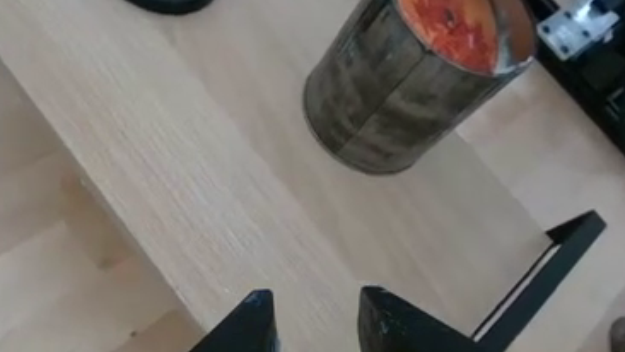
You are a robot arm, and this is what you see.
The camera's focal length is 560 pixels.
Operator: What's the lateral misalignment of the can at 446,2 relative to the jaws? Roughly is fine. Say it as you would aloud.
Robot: Sixty-seven millimetres to the right
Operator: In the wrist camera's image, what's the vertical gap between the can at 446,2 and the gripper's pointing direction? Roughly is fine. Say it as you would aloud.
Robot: Fifty-nine millimetres up
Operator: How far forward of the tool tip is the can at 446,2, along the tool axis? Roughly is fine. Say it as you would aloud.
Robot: One hundred fifty millimetres
